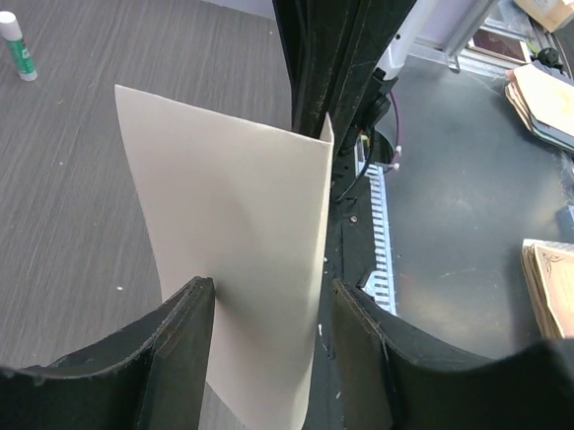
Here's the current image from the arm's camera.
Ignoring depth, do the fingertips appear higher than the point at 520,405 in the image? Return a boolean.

true

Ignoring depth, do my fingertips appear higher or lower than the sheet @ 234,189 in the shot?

lower

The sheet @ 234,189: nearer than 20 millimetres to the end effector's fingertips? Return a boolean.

false

